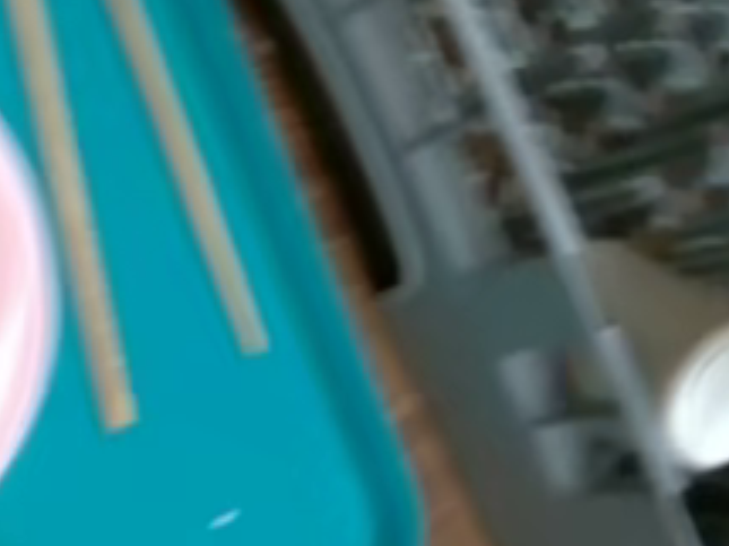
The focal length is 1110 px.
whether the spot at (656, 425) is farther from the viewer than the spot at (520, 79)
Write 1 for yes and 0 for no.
0
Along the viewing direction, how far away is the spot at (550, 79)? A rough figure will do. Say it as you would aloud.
Five hundred seventeen millimetres
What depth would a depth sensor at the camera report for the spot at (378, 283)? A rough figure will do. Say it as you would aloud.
Four hundred fifty-three millimetres
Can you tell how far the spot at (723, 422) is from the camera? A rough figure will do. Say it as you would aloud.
Four hundred five millimetres
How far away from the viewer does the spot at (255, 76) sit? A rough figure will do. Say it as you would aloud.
Four hundred seventeen millimetres
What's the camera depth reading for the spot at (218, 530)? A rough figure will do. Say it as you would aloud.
Three hundred ninety-five millimetres
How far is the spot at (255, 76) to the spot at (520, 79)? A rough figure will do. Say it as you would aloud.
One hundred forty-four millimetres
